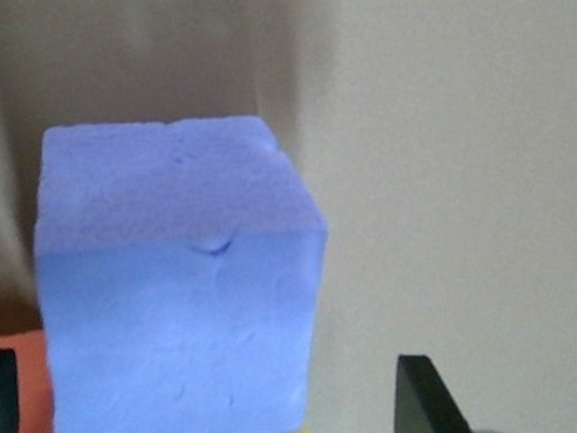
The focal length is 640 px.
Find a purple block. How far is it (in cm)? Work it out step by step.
Pixel: (178, 287)
Opposite edges: (38, 301), (318, 286)
Size in the image = √((318 − 38)² + (301 − 286)²) = 280 px
Physical size ≈ 5.5 cm
Distance from the camera = focal length × physical size / size in the image = 640 × 5.5 / 280 = 12.6 cm
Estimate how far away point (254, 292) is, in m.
0.130
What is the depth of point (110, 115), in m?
0.169
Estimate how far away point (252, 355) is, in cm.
13.9
